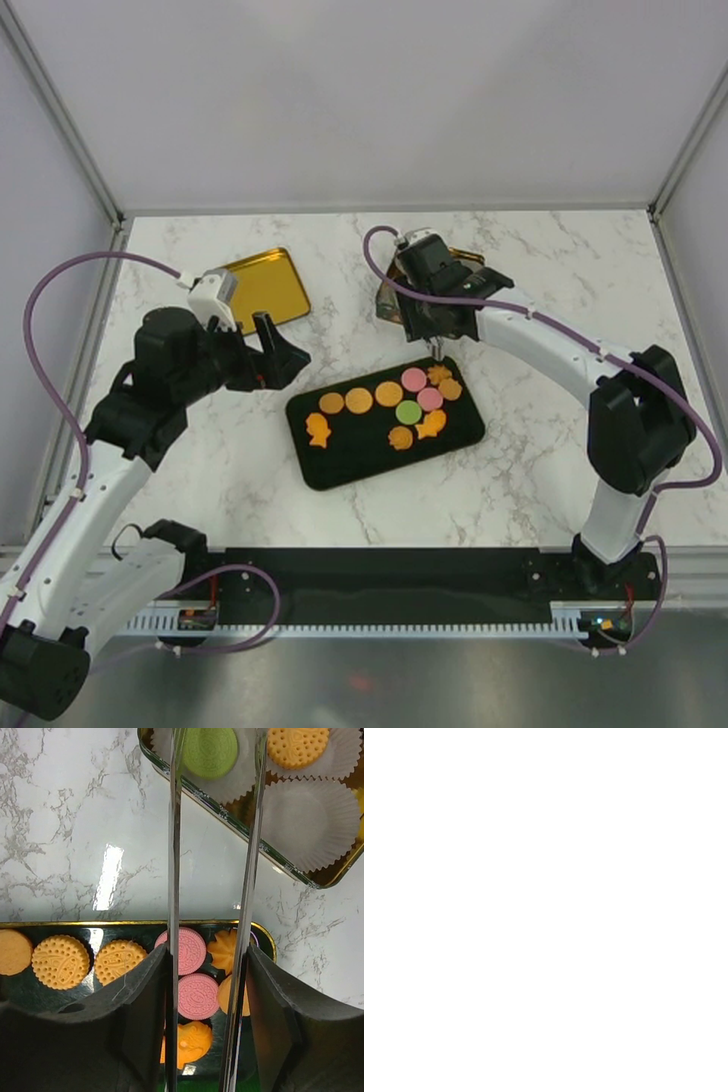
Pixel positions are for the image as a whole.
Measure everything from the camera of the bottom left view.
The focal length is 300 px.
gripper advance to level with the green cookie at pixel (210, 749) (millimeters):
158
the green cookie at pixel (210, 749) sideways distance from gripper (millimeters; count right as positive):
3
